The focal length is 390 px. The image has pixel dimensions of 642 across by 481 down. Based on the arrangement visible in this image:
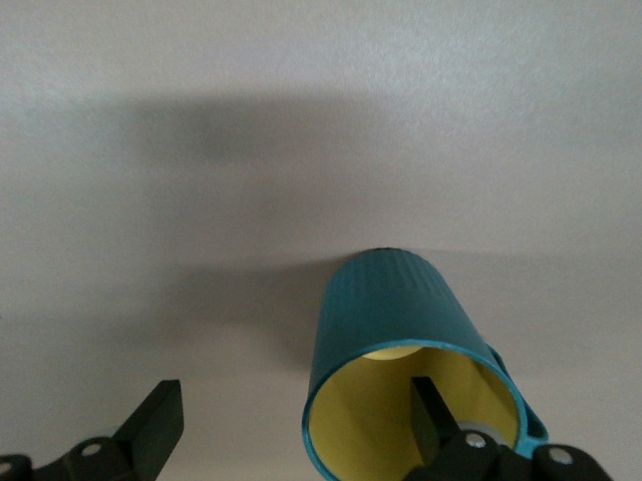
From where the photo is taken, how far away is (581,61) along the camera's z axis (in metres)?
0.18

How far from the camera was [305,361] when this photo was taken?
0.833 feet

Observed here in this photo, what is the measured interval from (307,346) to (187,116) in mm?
154

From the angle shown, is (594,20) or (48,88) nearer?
(594,20)

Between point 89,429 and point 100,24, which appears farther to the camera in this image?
point 89,429

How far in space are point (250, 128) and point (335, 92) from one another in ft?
0.16

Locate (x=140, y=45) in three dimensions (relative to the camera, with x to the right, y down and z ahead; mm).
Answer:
(-90, -97, 190)

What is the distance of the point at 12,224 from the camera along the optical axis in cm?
22.8

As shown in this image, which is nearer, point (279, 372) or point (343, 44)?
point (343, 44)

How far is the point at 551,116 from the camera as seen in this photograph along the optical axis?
0.636ft

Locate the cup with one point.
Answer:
(401, 351)

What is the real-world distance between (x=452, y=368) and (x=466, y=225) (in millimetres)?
78

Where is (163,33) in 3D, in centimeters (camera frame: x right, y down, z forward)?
(-7.9, -10.2, 18.8)

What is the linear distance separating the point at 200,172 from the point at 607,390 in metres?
0.29

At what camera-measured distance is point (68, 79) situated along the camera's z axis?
0.648ft

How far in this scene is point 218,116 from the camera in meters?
0.20

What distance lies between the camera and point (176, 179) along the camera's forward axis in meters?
0.21

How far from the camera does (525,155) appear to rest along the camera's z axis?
0.661 ft
